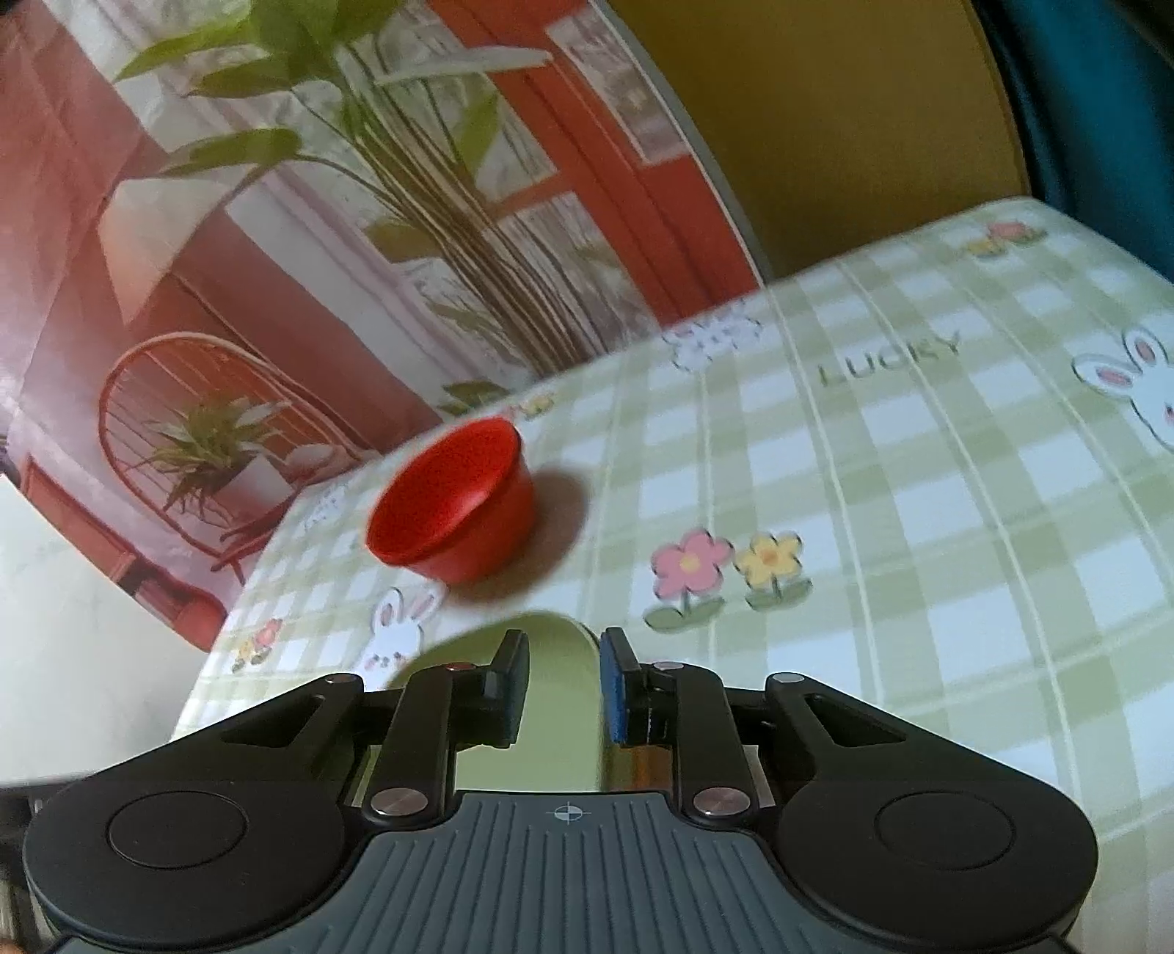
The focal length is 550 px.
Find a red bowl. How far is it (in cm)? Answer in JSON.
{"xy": [446, 501], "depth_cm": 38.2}
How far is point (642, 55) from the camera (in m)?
0.309
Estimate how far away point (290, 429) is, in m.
0.647
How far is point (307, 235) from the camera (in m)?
0.444
